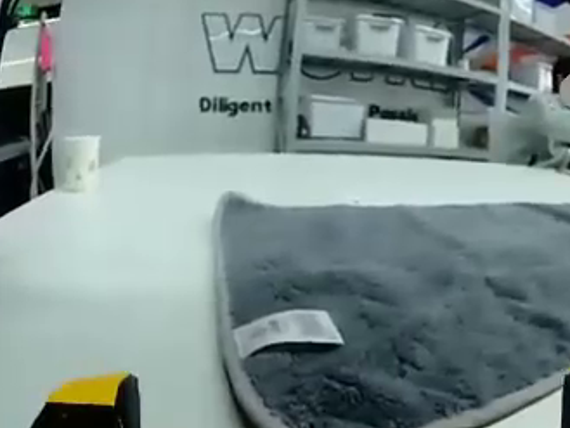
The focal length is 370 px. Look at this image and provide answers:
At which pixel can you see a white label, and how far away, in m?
[288, 333], 0.173 m

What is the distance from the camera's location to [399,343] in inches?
6.61

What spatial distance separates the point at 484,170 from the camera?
0.962 meters

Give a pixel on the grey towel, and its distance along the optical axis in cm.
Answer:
(453, 307), 20.2 cm

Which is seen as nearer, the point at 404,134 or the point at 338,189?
the point at 338,189

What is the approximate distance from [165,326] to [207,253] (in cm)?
11.5

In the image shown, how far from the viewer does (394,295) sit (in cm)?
21.3

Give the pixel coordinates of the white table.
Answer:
(11, 307)

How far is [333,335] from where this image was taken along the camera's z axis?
0.172 m

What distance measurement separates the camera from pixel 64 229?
1.158 feet

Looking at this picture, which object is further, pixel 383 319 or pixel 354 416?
pixel 383 319

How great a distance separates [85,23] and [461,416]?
2.895 meters

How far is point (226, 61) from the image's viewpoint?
249.3 centimetres

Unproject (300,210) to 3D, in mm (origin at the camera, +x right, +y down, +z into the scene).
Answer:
(17, -4, 410)

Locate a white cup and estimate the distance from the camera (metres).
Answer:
(77, 162), 0.516 metres

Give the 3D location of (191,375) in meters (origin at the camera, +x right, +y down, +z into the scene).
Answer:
(-0.045, 0.073, 0.155)

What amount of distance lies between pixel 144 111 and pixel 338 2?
163.8 centimetres

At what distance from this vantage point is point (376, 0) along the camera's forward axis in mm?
2419

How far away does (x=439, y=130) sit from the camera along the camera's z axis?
8.279 feet

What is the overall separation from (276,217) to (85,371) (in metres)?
0.251
